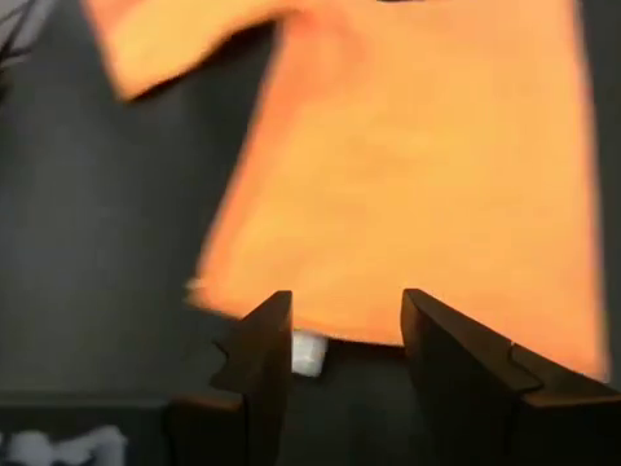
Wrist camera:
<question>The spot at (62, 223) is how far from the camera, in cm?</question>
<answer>25.3 cm</answer>
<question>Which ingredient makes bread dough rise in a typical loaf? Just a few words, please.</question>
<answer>Yeast, usually</answer>
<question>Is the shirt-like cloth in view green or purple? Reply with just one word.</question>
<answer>Orange</answer>
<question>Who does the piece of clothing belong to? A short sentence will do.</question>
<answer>I can't tell who owns it from the photo.</answer>
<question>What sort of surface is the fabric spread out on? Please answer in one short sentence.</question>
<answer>It is lying on a dark, plain surface.</answer>
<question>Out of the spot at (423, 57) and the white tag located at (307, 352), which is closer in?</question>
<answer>the white tag located at (307, 352)</answer>
